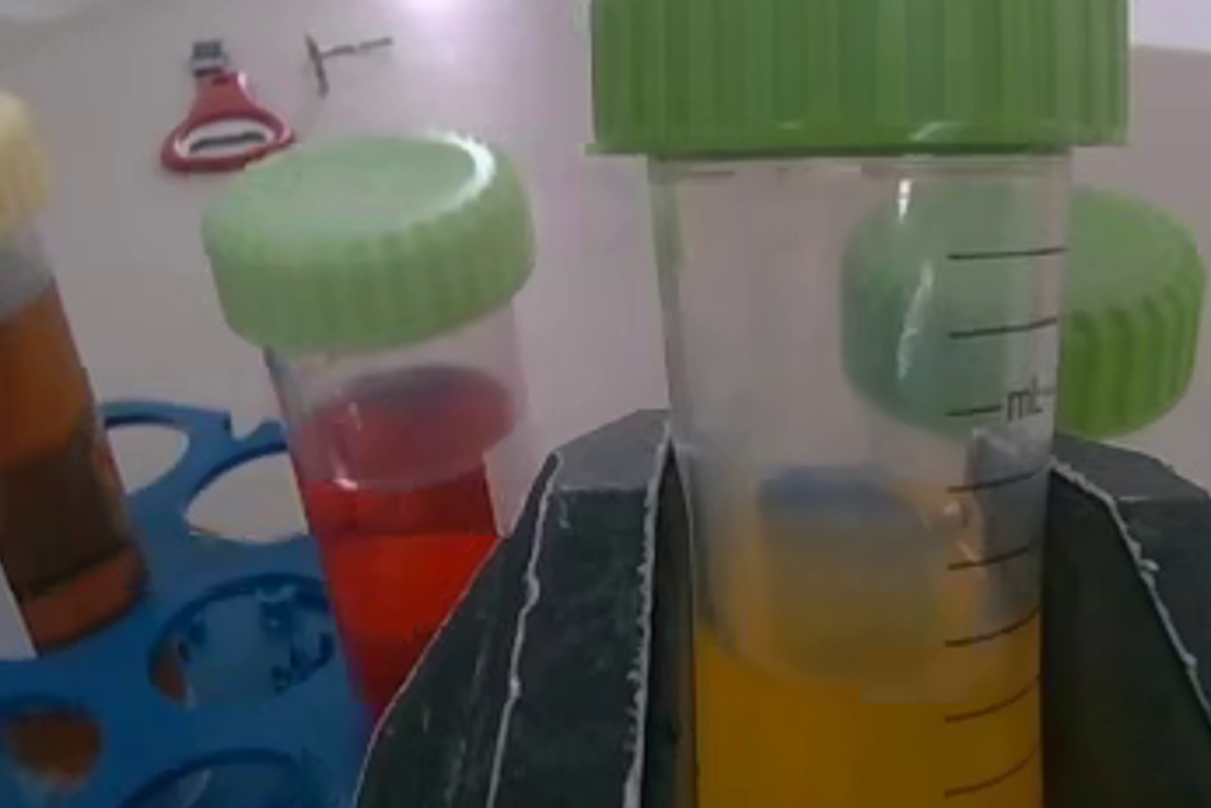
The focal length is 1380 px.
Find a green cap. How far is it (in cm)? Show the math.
Pixel: (372, 243)
Opposite edges: (210, 262), (530, 226)
Size in the image = √((530 - 210)² + (262 - 226)²) = 322 px
Actual size ≈ 3.5 cm
Depth = focal length · actual size / size in the image = 1380 · 3.5 / 322 = 15.0 cm
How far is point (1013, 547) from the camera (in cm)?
8.4
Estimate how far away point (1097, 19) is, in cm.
7.9
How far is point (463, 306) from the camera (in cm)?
14.9
